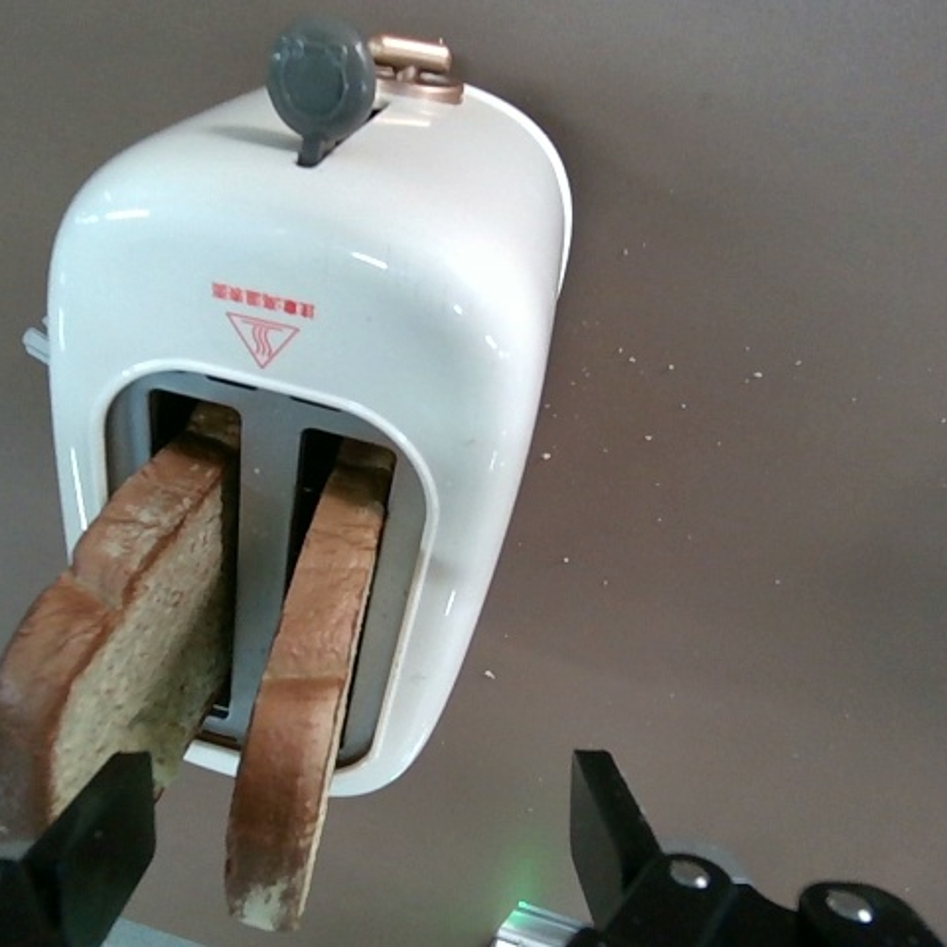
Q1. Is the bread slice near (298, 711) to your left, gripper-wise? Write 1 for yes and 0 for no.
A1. 1

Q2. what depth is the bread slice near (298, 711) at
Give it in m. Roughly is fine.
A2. ~0.17 m

